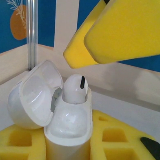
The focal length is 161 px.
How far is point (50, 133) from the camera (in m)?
0.064
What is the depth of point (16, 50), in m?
0.767
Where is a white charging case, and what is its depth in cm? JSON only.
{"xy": [68, 122], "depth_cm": 6.8}
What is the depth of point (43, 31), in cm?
79.7
